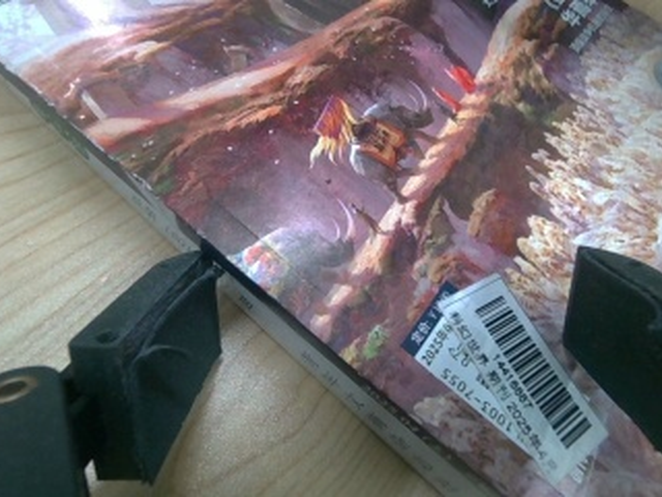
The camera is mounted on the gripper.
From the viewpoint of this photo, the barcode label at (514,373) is 0.09 metres away.
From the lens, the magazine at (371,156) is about 0.10 metres away.
